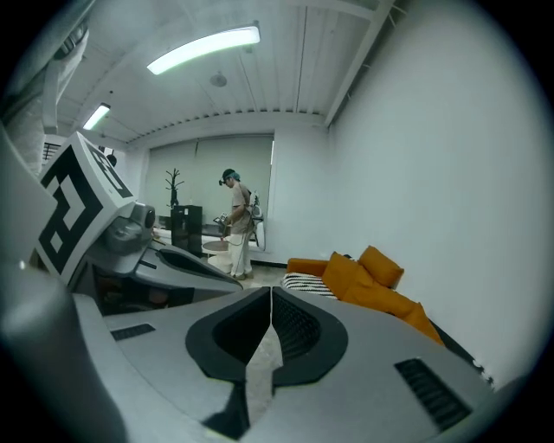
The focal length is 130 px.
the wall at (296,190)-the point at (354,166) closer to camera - the point at (354,166)
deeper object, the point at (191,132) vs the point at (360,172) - the point at (191,132)
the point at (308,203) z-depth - 2.4 metres
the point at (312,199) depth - 2.3 metres
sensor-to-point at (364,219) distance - 1.2 metres
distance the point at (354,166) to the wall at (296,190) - 1.1 metres
